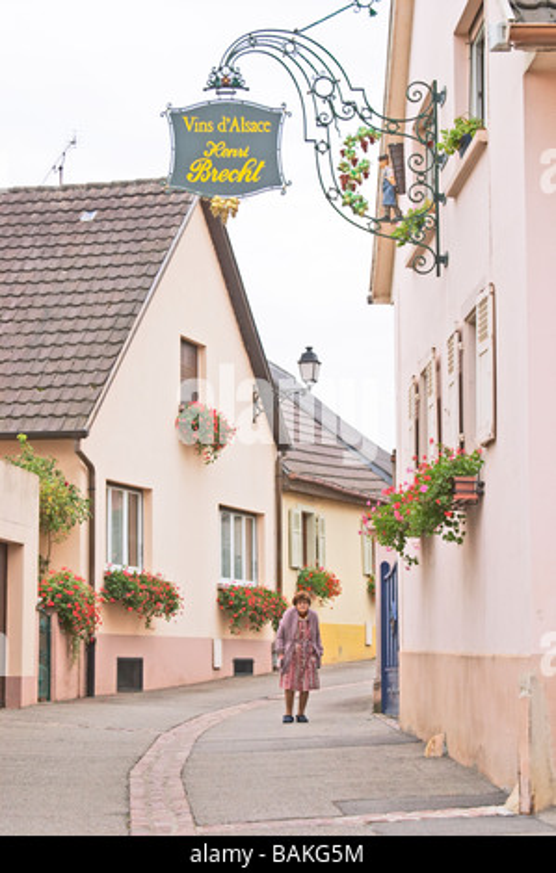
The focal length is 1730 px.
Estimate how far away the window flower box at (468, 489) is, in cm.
1293.8
